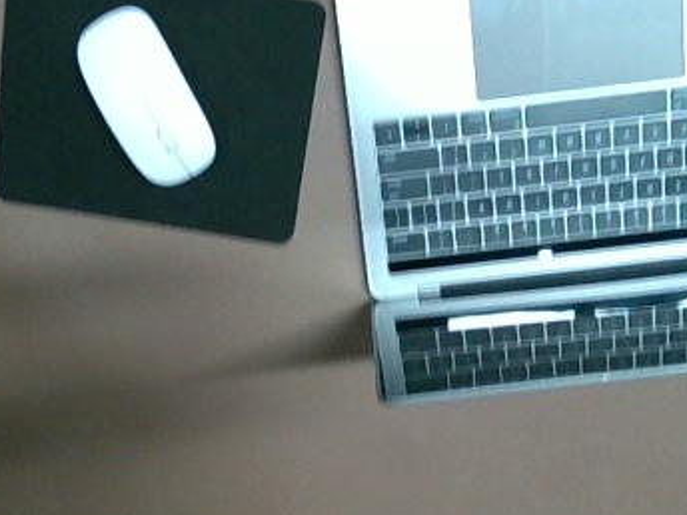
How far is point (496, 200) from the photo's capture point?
520 mm

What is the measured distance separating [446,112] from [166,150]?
182 millimetres

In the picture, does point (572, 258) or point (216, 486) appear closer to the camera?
point (572, 258)

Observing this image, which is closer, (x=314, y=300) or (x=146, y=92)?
(x=146, y=92)

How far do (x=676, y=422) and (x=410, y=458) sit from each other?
0.637 ft

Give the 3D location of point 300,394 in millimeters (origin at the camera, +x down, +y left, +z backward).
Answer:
(99, 31, -553)

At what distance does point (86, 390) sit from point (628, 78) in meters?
0.428

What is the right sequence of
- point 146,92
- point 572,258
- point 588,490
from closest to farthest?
point 146,92 < point 572,258 < point 588,490

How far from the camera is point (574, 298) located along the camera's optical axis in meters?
0.510

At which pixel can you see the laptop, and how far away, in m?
[584, 104], 0.508 m

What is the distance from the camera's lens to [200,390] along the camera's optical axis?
553 millimetres

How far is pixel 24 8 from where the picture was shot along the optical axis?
1.650 feet

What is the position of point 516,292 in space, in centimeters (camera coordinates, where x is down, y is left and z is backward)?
(2.4, -11.9, -53.5)

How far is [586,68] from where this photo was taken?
50.4cm

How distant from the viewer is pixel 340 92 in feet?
1.683

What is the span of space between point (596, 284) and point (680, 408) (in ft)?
0.385

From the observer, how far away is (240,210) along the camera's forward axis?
20.76 inches

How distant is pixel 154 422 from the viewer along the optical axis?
1.830ft
